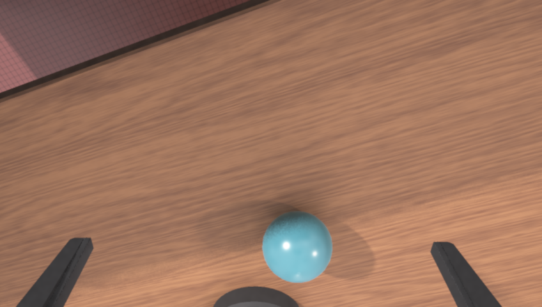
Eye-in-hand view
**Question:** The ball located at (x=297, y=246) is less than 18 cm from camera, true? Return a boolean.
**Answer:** False

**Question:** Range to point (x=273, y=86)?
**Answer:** 26.7 cm

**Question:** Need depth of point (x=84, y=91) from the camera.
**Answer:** 27.1 cm

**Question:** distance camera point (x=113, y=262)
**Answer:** 35.9 cm

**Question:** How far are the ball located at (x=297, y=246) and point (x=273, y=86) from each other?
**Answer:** 11.3 cm

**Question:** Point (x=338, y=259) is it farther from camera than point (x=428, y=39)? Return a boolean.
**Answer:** True

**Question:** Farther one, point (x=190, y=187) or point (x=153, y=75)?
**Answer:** Point (x=190, y=187)

